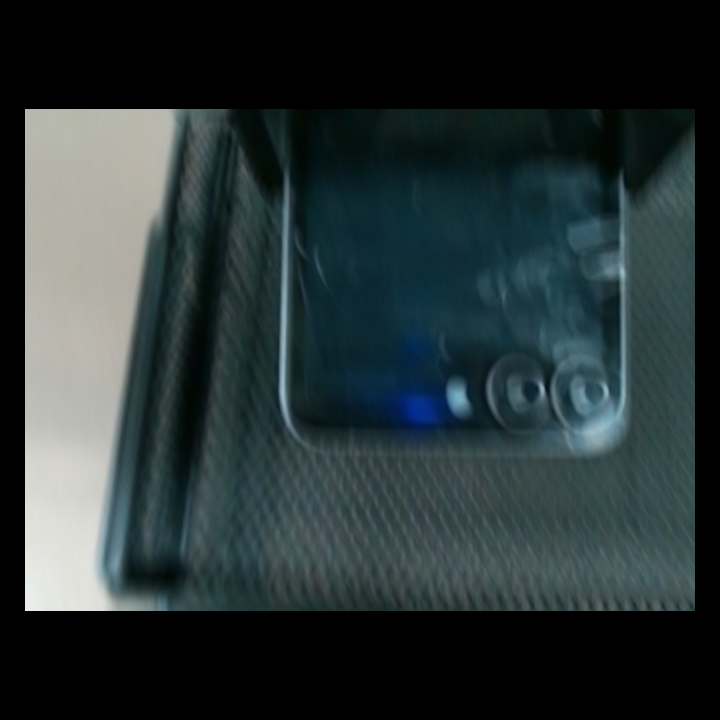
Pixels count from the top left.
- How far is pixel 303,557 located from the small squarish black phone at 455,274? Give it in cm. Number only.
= 16.1
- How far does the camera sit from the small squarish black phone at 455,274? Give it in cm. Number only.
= 14.5
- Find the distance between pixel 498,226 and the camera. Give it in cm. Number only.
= 14.6
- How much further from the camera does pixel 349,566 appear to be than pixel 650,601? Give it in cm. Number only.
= 12.9
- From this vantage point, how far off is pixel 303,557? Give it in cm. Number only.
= 26.4
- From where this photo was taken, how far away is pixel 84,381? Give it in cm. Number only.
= 29.2
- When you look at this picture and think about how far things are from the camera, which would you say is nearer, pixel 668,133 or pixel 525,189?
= pixel 668,133
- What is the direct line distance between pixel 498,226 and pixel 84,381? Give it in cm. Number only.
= 21.4
